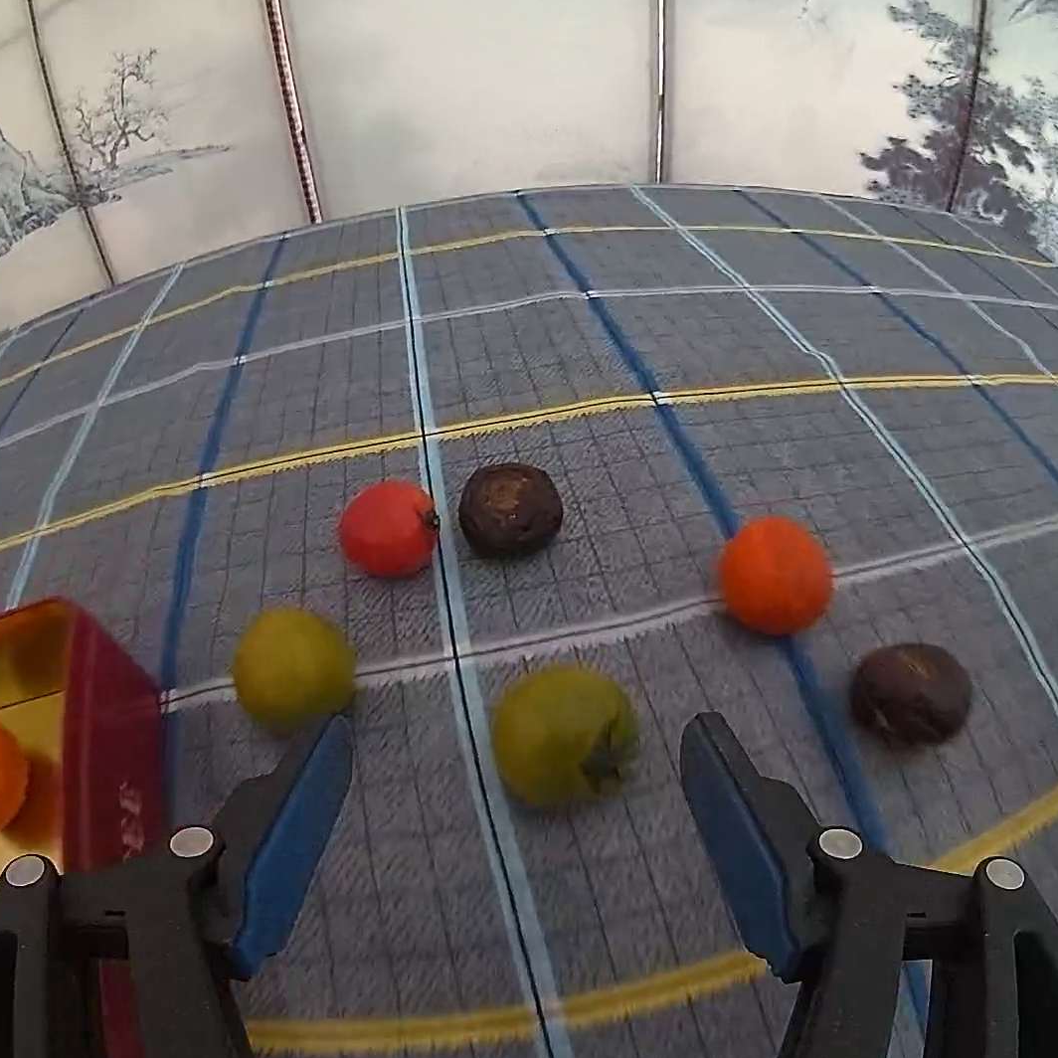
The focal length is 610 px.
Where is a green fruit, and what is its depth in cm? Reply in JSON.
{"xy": [563, 748], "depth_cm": 13.9}
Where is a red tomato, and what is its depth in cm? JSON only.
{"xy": [389, 527], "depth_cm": 19.4}
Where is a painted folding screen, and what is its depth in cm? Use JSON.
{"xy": [511, 35], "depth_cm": 56.8}
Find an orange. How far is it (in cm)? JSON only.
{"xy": [775, 574], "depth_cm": 16.9}
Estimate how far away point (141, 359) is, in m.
0.339
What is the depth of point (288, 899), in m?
0.076
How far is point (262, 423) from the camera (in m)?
0.276
